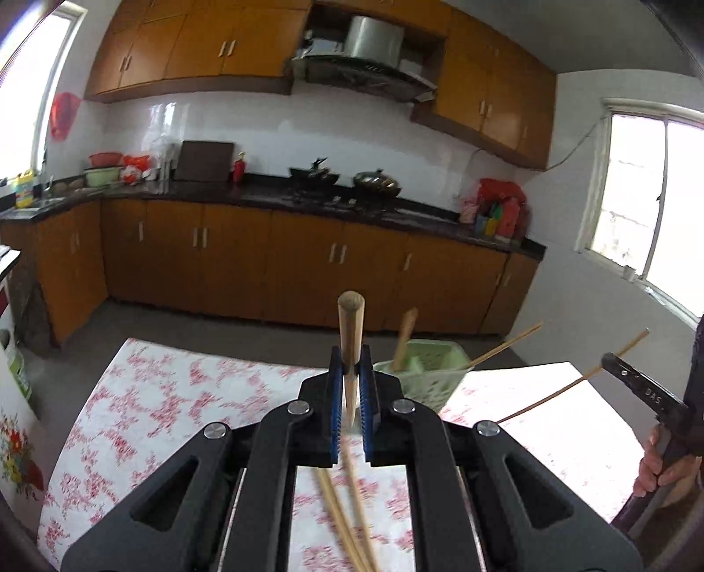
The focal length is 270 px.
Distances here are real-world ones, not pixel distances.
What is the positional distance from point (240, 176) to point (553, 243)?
7.583 ft

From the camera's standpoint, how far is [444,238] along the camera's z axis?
1.527 meters

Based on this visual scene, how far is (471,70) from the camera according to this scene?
1251mm

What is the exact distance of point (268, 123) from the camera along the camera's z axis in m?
1.567

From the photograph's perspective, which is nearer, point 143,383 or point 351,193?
point 143,383

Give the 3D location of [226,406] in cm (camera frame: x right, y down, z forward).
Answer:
(-19.0, 18.4, 35.2)

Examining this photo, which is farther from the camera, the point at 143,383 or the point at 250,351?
the point at 250,351

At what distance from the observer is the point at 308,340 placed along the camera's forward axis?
1.589 m

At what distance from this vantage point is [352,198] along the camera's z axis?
162.5cm

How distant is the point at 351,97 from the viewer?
157.9 centimetres

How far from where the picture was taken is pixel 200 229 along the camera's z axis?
1259 mm

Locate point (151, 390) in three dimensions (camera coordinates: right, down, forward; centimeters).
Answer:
(-31.8, 16.7, 32.2)

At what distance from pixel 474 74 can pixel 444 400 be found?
1.955 m

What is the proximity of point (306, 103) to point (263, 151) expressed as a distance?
0.455 metres

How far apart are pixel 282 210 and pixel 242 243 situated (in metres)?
0.276

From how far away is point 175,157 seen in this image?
4.863 ft

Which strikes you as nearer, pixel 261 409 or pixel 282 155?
pixel 261 409
